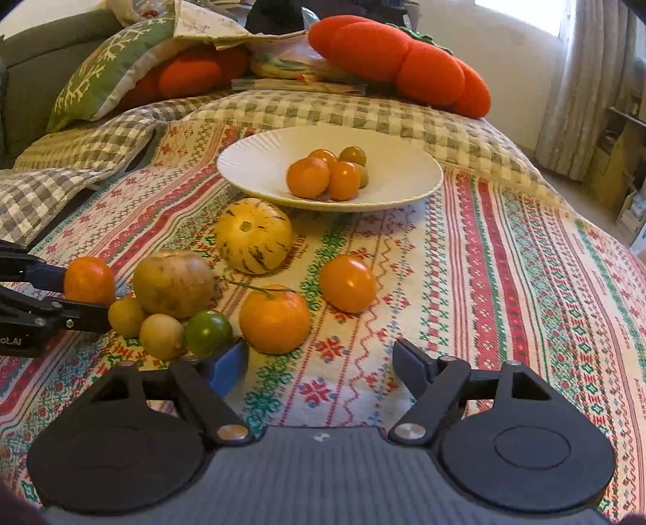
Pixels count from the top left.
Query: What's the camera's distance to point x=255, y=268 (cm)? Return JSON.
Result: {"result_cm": 19.0}
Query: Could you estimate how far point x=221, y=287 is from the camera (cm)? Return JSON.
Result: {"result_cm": 19.5}
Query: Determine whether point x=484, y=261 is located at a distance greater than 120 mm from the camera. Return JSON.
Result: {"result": true}
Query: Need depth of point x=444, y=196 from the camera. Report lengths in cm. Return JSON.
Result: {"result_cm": 29.7}
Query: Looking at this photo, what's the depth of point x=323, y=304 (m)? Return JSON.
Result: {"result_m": 0.187}
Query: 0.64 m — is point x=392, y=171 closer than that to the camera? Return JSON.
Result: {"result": true}
